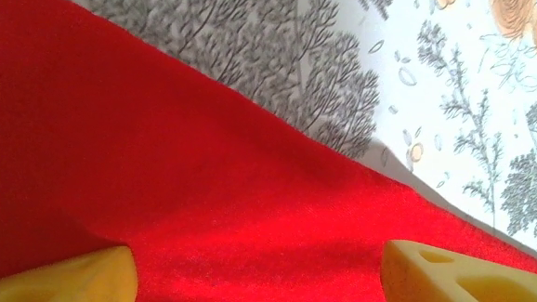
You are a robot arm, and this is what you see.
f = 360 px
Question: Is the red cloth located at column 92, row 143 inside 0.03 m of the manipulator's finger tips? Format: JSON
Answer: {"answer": false}

